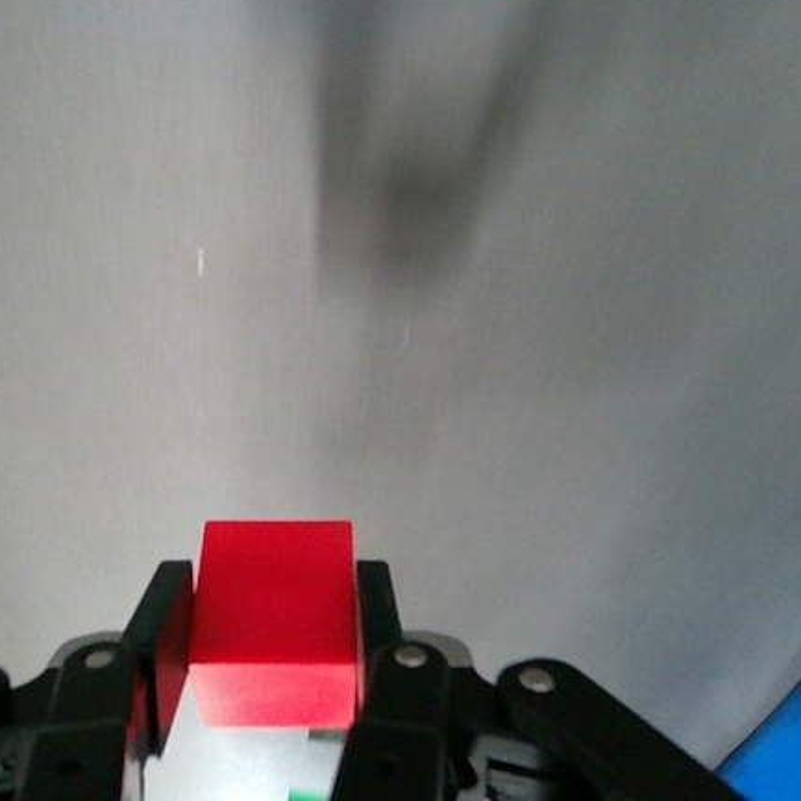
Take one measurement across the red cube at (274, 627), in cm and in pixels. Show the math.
Actual size: about 4.5 cm
Endpoints: (273, 726), (276, 521)
Size in pixels = sqrt((276 - 273)^2 + (726 - 521)^2) = 205 px
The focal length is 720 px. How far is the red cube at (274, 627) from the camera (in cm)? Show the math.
Depth = focal length * actual size / size in pixels = 720 * 4.5 / 205 = 15.8 cm
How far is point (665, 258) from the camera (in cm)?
20.6
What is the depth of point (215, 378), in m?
0.25
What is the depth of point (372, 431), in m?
0.26
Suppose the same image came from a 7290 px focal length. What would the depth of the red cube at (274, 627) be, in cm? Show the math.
Depth = focal length * actual size / size in pixels = 7290 * 4.5 / 205 = 160.0 cm
